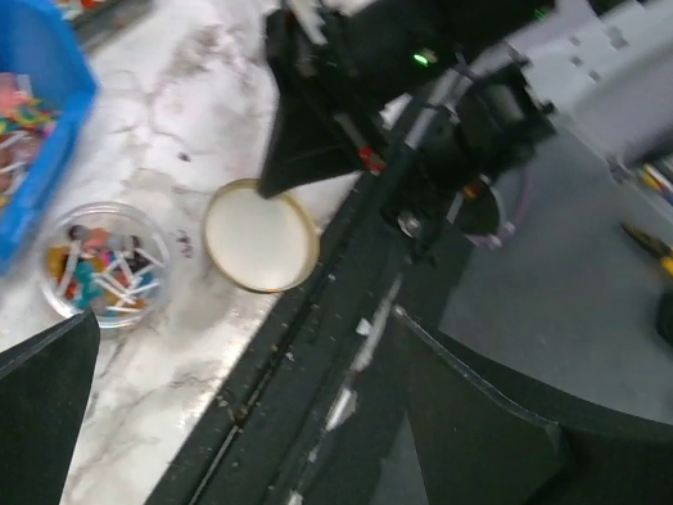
1. Robot, how far are your fingertips from the blue bin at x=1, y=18 (inches)?
11.5
